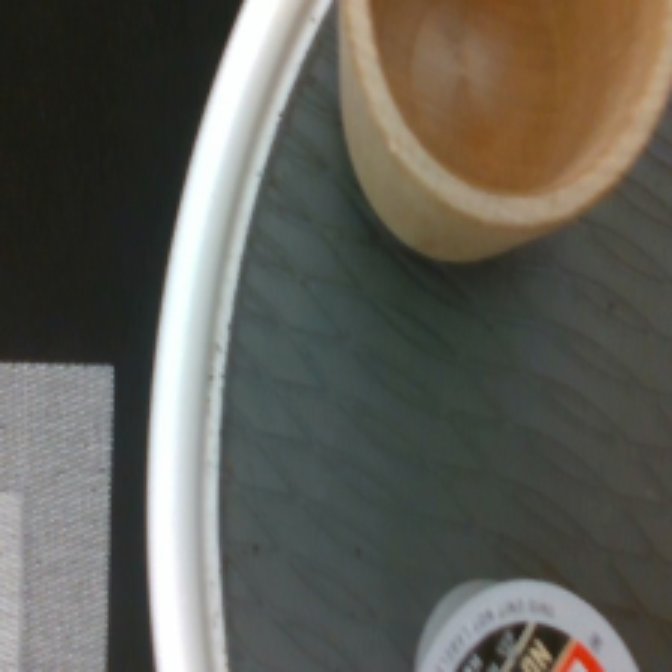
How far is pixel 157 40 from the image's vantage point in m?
0.38

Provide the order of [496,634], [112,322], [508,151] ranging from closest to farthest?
[496,634], [508,151], [112,322]

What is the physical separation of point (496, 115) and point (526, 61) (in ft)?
0.04

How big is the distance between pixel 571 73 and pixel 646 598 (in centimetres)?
9.4

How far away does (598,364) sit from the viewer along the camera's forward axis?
0.20 metres

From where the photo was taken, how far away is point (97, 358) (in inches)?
14.61

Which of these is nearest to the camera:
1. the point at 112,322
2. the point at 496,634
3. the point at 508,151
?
the point at 496,634

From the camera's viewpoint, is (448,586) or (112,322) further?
(112,322)

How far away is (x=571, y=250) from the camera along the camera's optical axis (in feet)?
0.64

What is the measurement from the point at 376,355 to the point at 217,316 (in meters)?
0.04

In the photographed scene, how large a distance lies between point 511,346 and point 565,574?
4.2cm

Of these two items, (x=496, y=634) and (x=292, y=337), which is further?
(x=292, y=337)

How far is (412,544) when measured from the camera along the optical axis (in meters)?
0.19

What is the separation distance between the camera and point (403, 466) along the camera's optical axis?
7.62 inches

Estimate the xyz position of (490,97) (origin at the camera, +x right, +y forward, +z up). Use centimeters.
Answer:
(3.5, 18.1, 3.9)

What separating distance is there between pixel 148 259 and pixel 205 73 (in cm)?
6.9

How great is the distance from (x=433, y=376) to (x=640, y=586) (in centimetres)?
6.5

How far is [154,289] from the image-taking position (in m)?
0.37

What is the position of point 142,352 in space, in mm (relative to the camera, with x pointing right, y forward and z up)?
(-102, 370, -5)

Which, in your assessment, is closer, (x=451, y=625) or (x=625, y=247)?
(x=451, y=625)

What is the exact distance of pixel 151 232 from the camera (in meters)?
0.37

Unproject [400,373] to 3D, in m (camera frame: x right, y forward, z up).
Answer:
(0.014, 0.194, -0.006)

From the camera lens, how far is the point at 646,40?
0.445 ft
